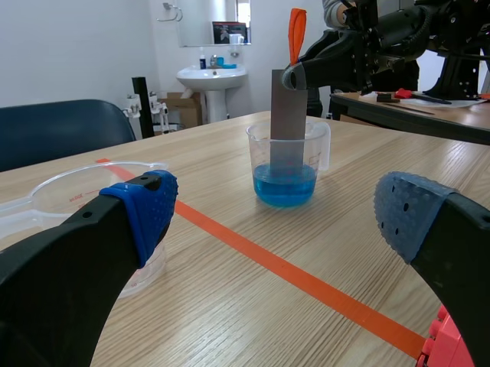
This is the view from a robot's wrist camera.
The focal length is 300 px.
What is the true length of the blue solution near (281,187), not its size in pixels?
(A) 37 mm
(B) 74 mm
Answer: B
